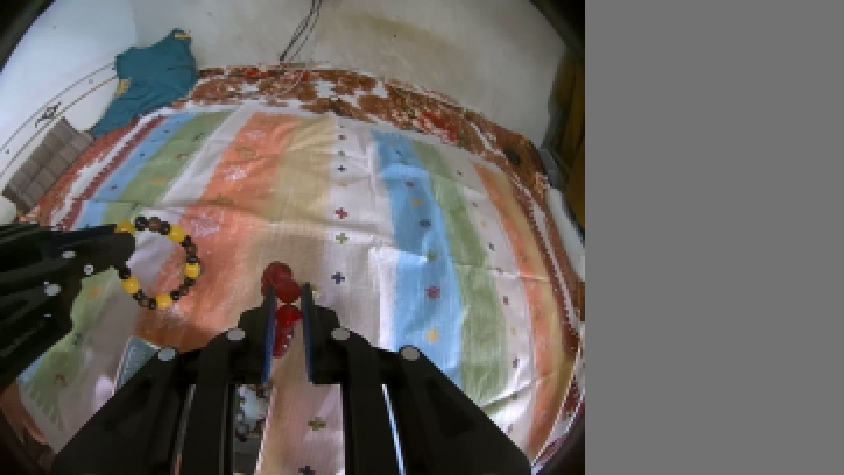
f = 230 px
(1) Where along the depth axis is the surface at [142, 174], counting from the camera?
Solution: ~15 in
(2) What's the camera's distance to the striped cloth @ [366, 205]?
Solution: ~13 in
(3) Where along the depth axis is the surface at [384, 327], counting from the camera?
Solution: ~9 in
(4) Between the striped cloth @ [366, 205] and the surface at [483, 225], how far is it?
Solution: ~11 in
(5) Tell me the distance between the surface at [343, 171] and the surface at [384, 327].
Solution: ~11 in
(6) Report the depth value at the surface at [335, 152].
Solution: ~17 in
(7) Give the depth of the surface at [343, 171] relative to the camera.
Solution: ~15 in
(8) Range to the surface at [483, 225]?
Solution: ~13 in
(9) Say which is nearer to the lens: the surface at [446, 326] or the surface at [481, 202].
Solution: the surface at [446, 326]
